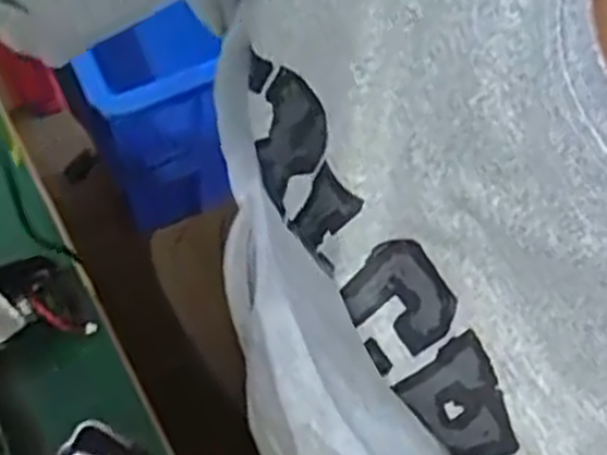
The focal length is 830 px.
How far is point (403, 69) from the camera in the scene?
27.5 cm

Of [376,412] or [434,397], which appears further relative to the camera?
[376,412]

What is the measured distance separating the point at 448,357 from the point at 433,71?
4.15 inches

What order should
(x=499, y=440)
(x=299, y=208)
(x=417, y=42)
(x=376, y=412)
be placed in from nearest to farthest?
(x=417, y=42)
(x=499, y=440)
(x=299, y=208)
(x=376, y=412)

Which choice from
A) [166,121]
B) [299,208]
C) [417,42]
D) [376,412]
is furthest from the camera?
[166,121]

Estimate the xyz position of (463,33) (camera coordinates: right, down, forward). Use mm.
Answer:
(47, -57, 251)

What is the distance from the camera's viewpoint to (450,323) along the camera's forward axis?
30.2cm

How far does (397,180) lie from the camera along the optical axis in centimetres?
29.5

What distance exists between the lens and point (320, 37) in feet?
0.955

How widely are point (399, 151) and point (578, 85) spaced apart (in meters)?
0.085

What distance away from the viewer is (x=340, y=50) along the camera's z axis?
28.6cm

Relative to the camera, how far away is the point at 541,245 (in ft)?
0.811

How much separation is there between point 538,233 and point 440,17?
0.071 metres

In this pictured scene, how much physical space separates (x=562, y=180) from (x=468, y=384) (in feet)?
0.331

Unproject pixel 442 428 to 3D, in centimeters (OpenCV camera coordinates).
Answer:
(5.3, 7.7, 31.6)

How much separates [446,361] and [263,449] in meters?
0.272

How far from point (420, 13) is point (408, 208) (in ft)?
0.224

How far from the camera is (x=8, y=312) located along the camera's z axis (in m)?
0.457

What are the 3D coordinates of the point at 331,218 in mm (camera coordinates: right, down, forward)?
(10, -3, 306)

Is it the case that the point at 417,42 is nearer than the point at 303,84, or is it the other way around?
the point at 417,42

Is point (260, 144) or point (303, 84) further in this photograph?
point (260, 144)

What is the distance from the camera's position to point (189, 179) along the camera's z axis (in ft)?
2.629

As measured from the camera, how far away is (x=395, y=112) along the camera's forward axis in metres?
0.284
